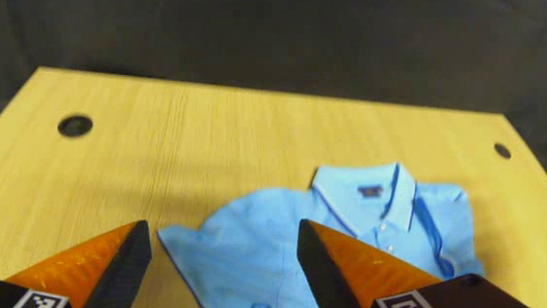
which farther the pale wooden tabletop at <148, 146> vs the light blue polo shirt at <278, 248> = The pale wooden tabletop
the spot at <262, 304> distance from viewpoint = 27.6 centimeters
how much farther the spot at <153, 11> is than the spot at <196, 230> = 6.8 centimeters
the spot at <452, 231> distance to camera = 37.2 centimeters
